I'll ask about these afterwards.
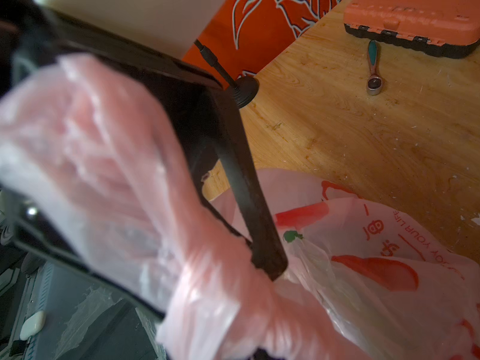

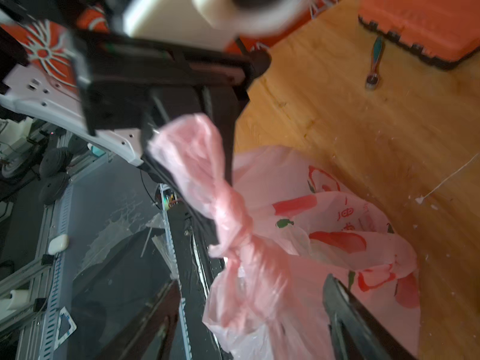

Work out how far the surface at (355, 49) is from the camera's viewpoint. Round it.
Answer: 50 cm.
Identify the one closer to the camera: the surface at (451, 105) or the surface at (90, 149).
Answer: The surface at (451, 105).
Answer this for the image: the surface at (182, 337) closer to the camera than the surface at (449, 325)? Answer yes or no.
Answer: No.
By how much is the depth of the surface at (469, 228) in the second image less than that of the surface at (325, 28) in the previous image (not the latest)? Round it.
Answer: 26 cm.
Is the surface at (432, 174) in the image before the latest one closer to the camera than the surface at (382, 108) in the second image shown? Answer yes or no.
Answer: Yes.
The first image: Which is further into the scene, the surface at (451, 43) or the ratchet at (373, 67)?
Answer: The ratchet at (373, 67).
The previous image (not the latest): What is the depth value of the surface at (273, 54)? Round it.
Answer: 65 cm.
